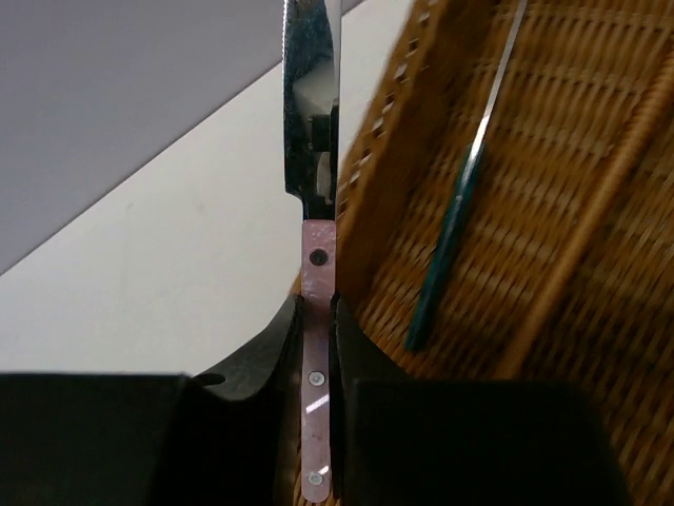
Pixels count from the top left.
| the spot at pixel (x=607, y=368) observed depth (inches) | 7.5 |
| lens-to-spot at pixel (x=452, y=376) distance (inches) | 8.7 |
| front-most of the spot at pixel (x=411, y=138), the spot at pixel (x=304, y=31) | spot at pixel (x=304, y=31) |
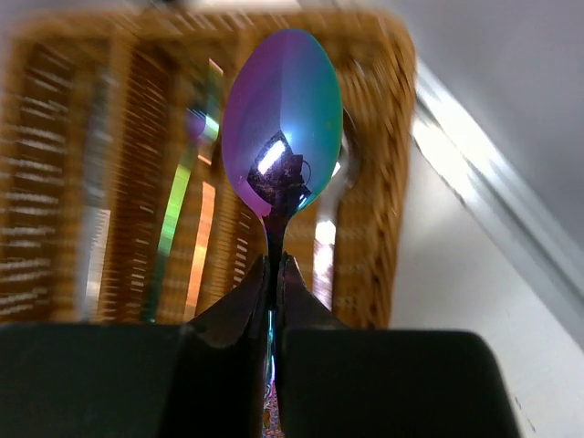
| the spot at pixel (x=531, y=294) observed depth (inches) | 9.6 |
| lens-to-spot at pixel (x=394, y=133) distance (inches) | 8.0 |
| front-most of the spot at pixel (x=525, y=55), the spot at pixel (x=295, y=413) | spot at pixel (x=295, y=413) |
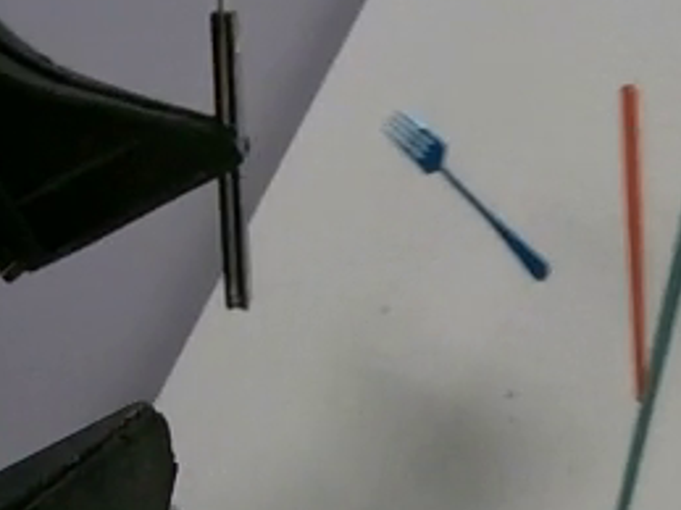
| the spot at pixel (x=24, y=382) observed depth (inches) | 35.1 |
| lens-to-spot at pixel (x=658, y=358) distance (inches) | 18.3 |
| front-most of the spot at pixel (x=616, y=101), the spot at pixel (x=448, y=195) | spot at pixel (x=616, y=101) |
